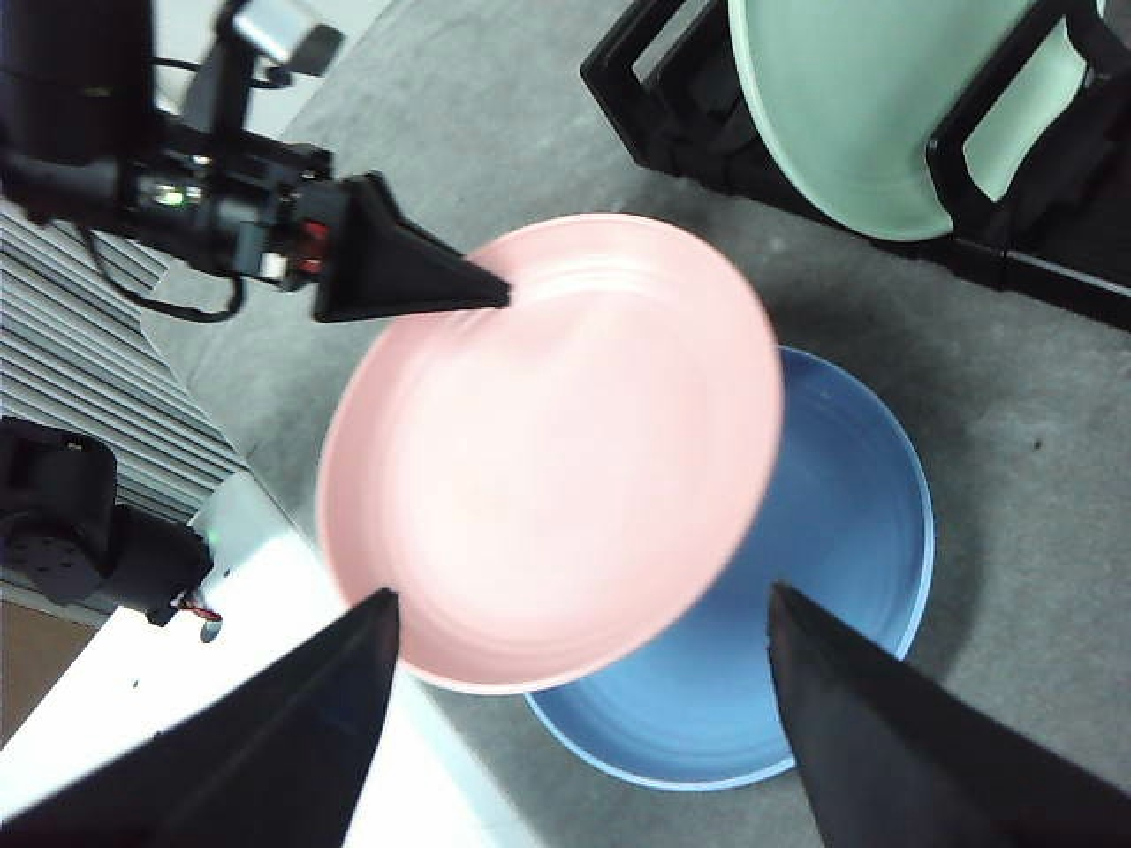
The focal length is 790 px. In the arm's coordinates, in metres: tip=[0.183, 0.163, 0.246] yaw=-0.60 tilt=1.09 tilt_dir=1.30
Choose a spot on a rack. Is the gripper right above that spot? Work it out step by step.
Rack: at (681, 115)
Going straight down, the gripper lands at: (913, 830)
Error right in the picture: about -0.030 m
Error up in the picture: about 0.350 m
Picture right, in the arm's axes = (cos(yaw), sin(yaw)) = (cos(-0.60), sin(-0.60)) = (0.825, -0.565)
Picture up, in the arm's axes = (-sin(yaw), cos(yaw)) = (0.565, 0.825)
Move = error right * picture right + error up * picture up = -0.030 * (0.825, -0.565) + 0.350 * (0.565, 0.825) = (0.173, 0.306) m
Target = tip + move = (0.183, 0.163) + (0.173, 0.306) = (0.356, 0.469) m
Length of the move = sqrt(0.173^2 + 0.306^2) = 0.352 m
Lined up (within 0.02 m)? 0.352 >= 0.02, so no
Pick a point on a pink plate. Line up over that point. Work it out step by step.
Pink plate: at (548, 444)
Going straight down, the gripper lands at: (913, 830)
Error right in the picture: about -0.096 m
Error up in the picture: about 0.140 m
Picture right, in the arm's axes = (cos(yaw), sin(yaw)) = (cos(-0.60), sin(-0.60)) = (0.825, -0.565)
Picture up, in the arm's axes = (-sin(yaw), cos(yaw)) = (0.565, 0.825)
Move = error right * picture right + error up * picture up = -0.096 * (0.825, -0.565) + 0.140 * (0.565, 0.825) = (0.000, 0.170) m
Target = tip + move = (0.183, 0.163) + (0.000, 0.170) = (0.183, 0.333) m
Length of the move = sqrt(0.000^2 + 0.170^2) = 0.170 m
Lined up already (within 0.02 m)? 0.170 >= 0.02, so no
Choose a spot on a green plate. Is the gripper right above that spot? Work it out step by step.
Green plate: at (884, 105)
Going straight down, the gripper lands at: (913, 830)
Error right in the picture: about 0.067 m, after correcting for the viewing angle (in raw pixels, the point is left of the landing spot)
Error up in the picture: about 0.259 m
Picture right, in the arm's axes = (cos(yaw), sin(yaw)) = (cos(-0.60), sin(-0.60)) = (0.825, -0.565)
Picture up, in the arm's axes = (-sin(yaw), cos(yaw)) = (0.565, 0.825)
Move = error right * picture right + error up * picture up = 0.067 * (0.825, -0.565) + 0.259 * (0.565, 0.825) = (0.202, 0.176) m
Target = tip + move = (0.183, 0.163) + (0.202, 0.176) = (0.385, 0.339) m
Length of the move = sqrt(0.202^2 + 0.176^2) = 0.268 m
Lined up (within 0.02 m)? 0.268 >= 0.02, so no
